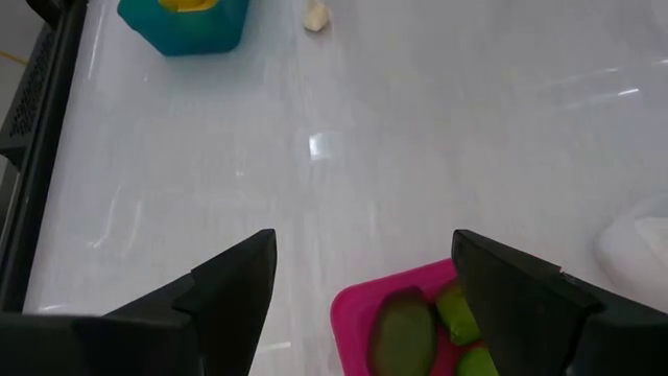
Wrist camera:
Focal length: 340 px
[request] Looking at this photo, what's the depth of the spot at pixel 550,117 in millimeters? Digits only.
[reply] 325
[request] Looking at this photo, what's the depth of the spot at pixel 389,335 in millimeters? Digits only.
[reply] 229
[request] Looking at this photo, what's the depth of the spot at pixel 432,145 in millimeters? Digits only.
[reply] 331
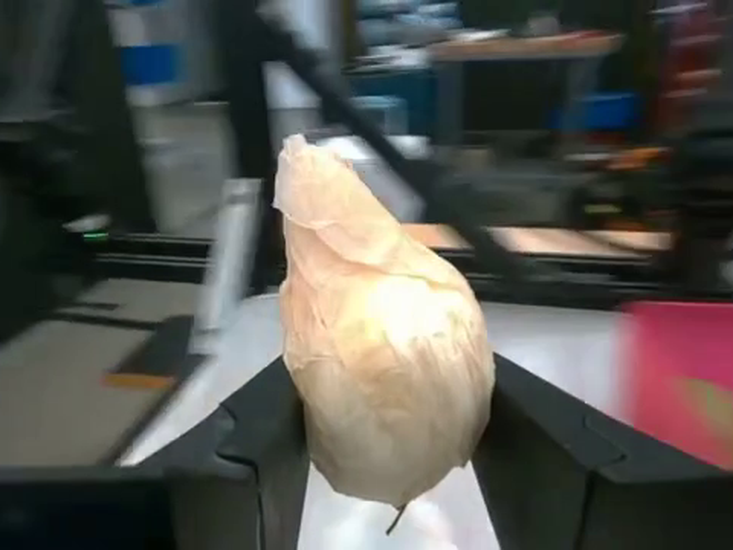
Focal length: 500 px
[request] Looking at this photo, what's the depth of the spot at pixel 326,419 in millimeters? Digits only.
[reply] 79
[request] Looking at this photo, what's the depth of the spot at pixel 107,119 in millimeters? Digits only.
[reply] 2503
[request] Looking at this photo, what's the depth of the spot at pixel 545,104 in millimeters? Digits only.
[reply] 2483
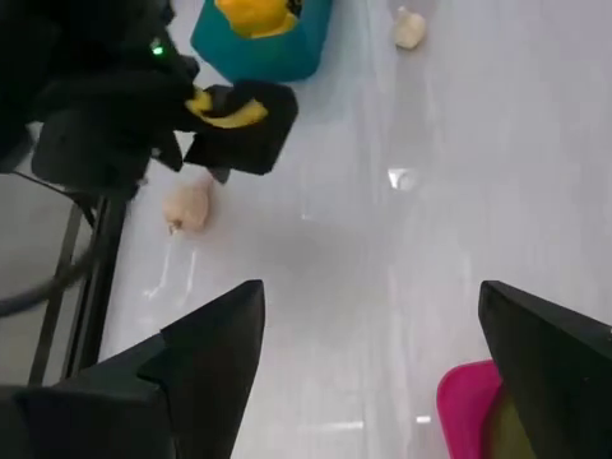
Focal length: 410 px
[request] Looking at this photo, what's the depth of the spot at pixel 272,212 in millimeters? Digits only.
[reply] 390
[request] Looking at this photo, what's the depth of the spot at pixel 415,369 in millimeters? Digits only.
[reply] 286
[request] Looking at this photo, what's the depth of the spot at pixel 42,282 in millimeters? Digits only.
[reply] 1740
